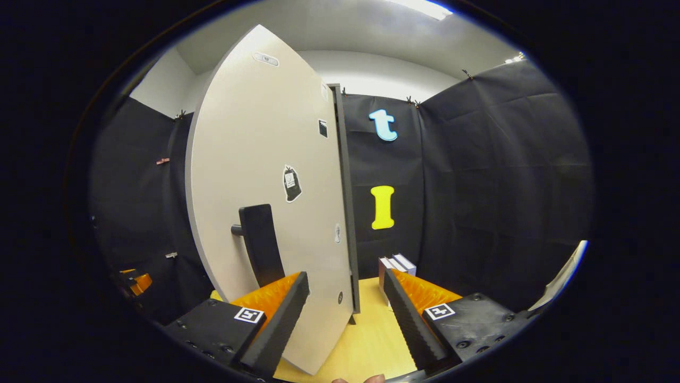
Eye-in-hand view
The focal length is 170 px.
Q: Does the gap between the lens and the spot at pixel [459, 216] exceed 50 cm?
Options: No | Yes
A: Yes
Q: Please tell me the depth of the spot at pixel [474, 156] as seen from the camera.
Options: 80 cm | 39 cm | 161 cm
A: 80 cm
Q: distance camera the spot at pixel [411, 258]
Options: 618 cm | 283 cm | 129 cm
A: 129 cm
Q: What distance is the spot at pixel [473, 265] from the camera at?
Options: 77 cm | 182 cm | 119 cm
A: 77 cm
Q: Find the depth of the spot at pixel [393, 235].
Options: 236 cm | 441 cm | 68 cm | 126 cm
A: 126 cm
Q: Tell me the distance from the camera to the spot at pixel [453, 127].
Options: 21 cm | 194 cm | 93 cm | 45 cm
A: 93 cm
